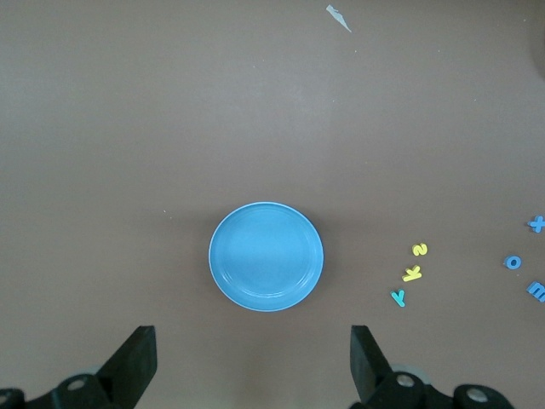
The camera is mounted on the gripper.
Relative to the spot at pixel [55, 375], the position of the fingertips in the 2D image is higher.
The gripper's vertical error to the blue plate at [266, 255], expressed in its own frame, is 5.8 cm down.
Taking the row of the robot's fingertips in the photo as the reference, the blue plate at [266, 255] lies above it.
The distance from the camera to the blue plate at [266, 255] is 58.7 cm.
